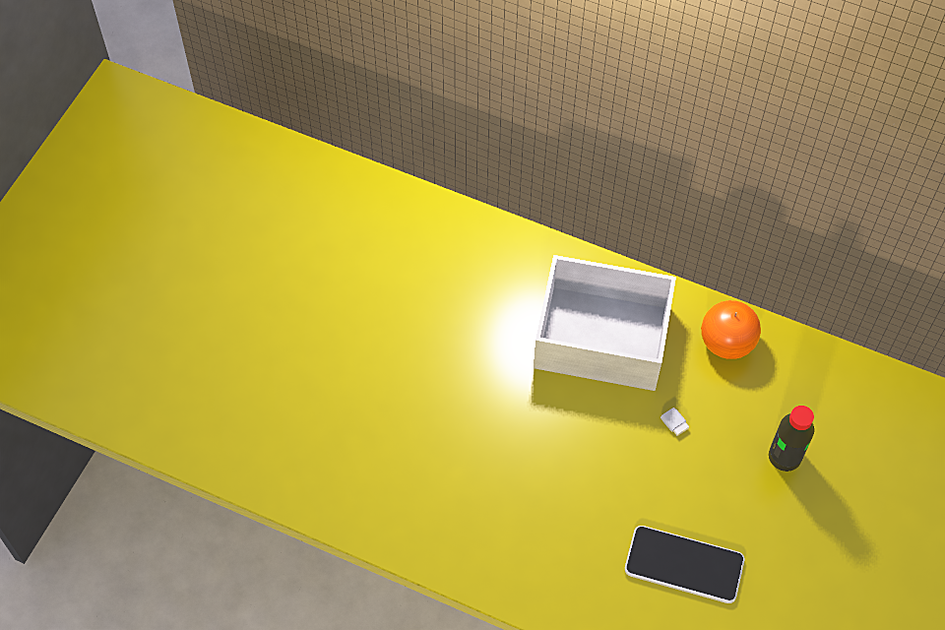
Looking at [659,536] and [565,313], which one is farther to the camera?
[565,313]

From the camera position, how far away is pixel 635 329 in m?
2.254

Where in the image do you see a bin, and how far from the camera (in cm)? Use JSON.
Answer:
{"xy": [603, 322], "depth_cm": 225.9}

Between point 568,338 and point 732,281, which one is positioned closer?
point 568,338

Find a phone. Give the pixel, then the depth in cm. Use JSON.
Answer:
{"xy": [684, 564], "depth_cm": 207.2}

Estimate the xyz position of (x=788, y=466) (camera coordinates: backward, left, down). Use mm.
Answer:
(-2133, -431, 206)

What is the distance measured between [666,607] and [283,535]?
3.603 ft

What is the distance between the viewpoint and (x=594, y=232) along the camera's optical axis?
2.722m

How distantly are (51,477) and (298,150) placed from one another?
0.902m

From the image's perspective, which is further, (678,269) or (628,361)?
(678,269)

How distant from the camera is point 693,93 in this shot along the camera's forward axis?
2.300 meters

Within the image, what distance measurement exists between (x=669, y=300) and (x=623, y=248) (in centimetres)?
54.7

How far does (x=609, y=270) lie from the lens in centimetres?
221.5

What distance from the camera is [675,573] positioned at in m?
2.065

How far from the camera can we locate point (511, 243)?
2329mm

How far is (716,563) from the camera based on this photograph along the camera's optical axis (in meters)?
2.073

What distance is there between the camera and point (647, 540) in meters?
2.088

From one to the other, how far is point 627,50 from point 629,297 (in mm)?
361

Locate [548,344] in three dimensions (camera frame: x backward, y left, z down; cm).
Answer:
(-215.5, -10.5, 4.0)
